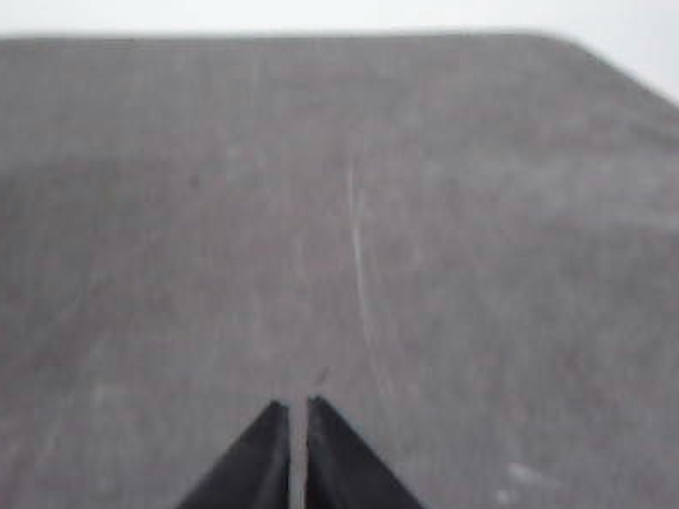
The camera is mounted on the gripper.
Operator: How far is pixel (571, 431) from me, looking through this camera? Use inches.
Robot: About 11.9 in.
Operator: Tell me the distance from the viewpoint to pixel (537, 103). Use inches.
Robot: About 23.3 in.
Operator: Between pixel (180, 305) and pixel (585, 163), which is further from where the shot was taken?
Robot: Pixel (585, 163).
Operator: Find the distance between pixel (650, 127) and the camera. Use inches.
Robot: About 22.2 in.
